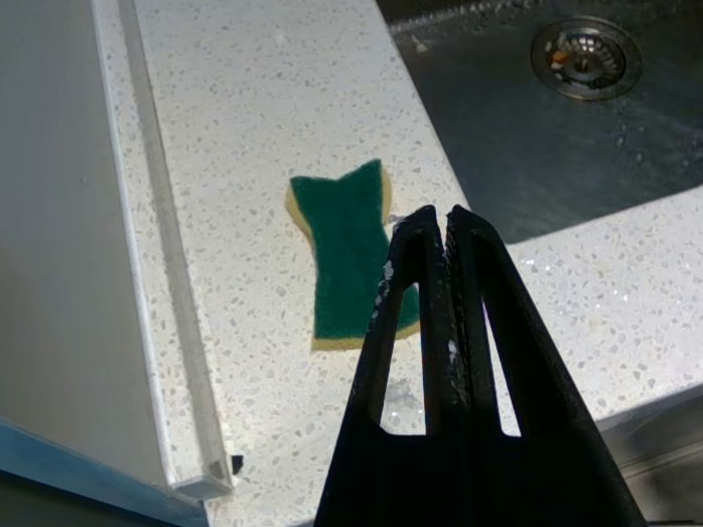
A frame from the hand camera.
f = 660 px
(1) In image terms, which way, left or right, should the gripper shift to go from the sponge over to the round drain?
Solution: Right
(2) If a loop walks image rows from top to bottom, which of the sponge or the round drain does it hit last?
Solution: The sponge
(3) With y measured upward from the image's bottom edge, is the y of the round drain less than the y of the sponge?
Solution: No
(4) Which way would a fan aimed from the sponge at the round drain push the air, right or left as seen by the camera?
Solution: Right
(5) If someone denied that the round drain is nearer the camera than the sponge, would they be right or wrong?
Solution: Right
